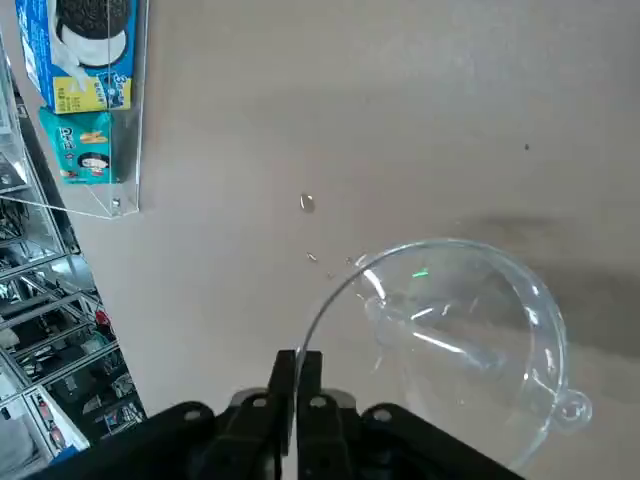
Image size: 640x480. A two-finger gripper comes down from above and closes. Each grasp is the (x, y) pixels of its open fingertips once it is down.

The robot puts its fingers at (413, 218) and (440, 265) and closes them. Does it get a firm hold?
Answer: Yes

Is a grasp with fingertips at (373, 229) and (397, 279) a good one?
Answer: Yes

